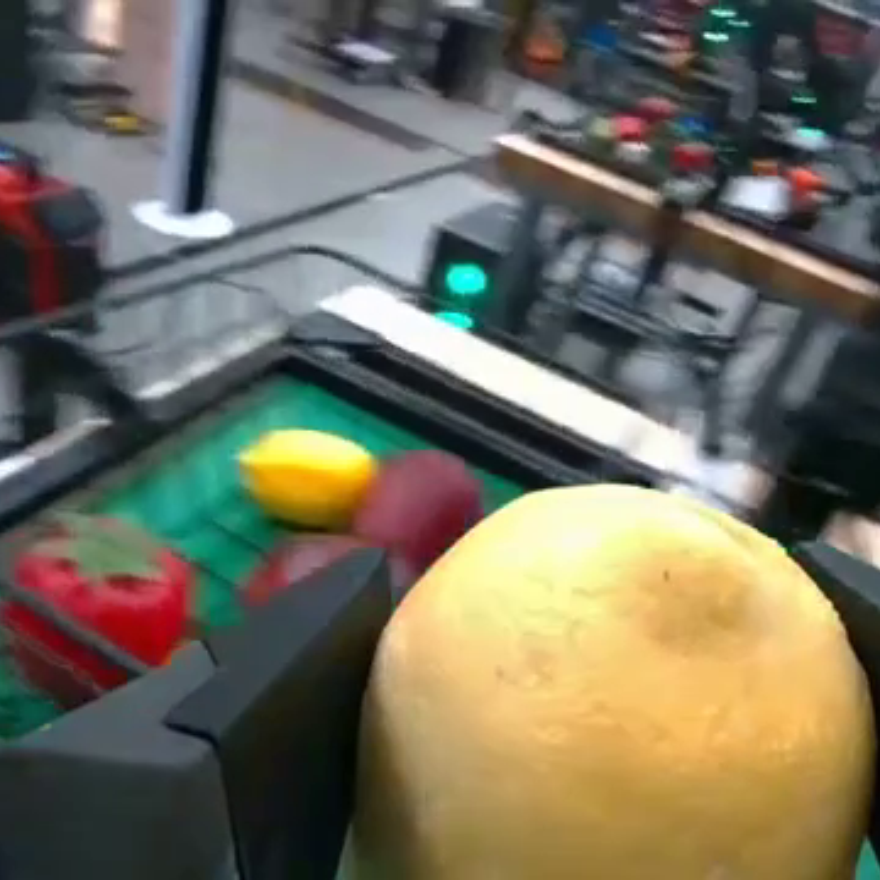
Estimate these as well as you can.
Query: I want to know the distance between the gripper fingertips and the produce at (617, 734). A rough figure will do. Answer in a sentence.
Result: I estimate 4 centimetres.
